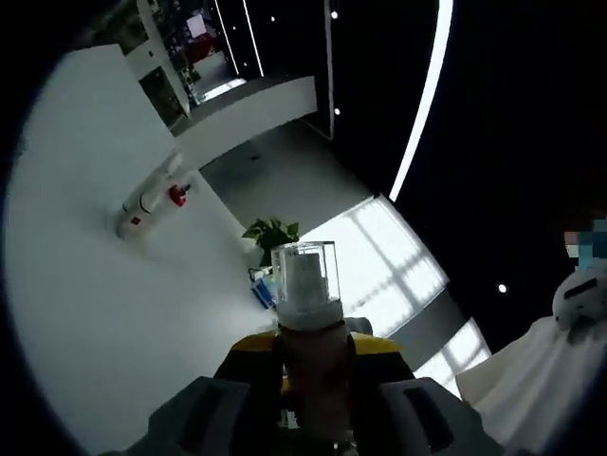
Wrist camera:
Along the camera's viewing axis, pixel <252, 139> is 3427 mm out.
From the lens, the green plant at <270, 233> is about 1172 mm away.
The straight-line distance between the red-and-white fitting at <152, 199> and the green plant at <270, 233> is 932 mm.
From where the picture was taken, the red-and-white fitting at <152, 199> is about 241 mm away.
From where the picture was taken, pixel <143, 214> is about 239 mm away.
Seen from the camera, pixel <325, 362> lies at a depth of 91 mm.
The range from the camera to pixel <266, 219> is 2878 mm.
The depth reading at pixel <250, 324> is 631 mm.
